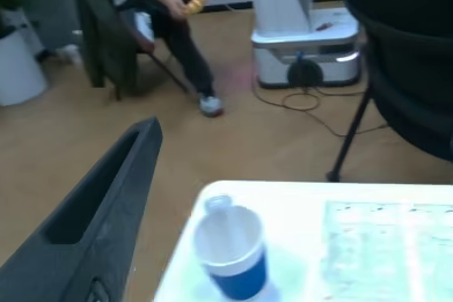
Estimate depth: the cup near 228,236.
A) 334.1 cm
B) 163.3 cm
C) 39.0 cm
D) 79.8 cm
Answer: C
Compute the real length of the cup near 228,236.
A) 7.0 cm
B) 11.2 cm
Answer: B
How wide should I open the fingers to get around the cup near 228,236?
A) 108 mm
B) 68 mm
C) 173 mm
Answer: B
